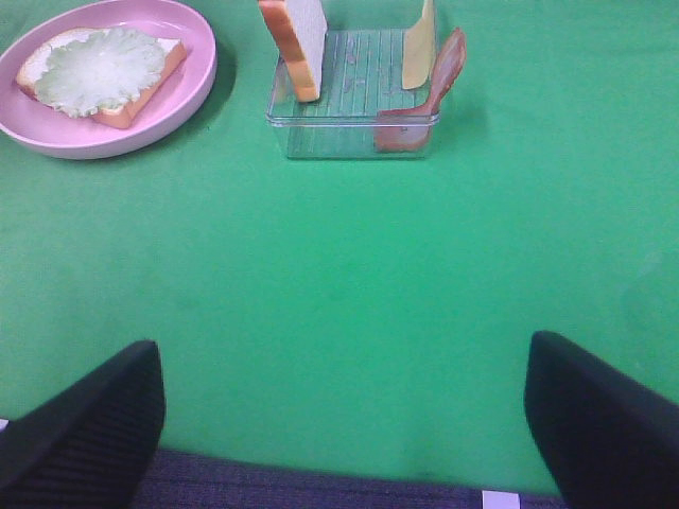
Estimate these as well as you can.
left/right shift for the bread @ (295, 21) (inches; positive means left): 1.1
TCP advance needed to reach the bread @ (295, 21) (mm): 351
